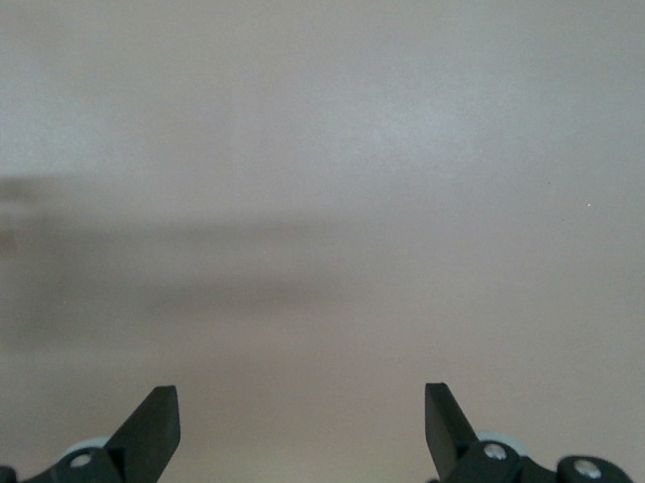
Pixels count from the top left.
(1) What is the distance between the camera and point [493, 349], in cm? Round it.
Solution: approx. 61 cm
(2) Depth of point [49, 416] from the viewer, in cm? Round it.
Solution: approx. 66 cm
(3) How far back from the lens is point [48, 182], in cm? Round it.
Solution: approx. 60 cm
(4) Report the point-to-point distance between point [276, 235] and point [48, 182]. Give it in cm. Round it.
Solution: approx. 34 cm
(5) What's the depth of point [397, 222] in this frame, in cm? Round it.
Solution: approx. 59 cm
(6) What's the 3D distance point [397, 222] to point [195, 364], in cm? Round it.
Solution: approx. 37 cm
